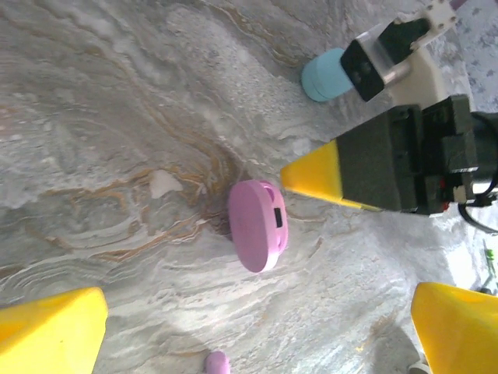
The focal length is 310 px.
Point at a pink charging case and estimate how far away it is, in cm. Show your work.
Pixel: (257, 206)
Opposite edges: (251, 179), (266, 269)
Span in the image = √((266 − 251)² + (269 − 179)²) = 91 px
Actual span ≈ 5.7 cm
Distance = focal length × actual span / span in the image = 310 × 5.7 / 91 = 19.4 cm
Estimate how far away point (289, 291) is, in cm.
25.4
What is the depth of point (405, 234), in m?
0.365
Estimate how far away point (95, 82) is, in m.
0.184
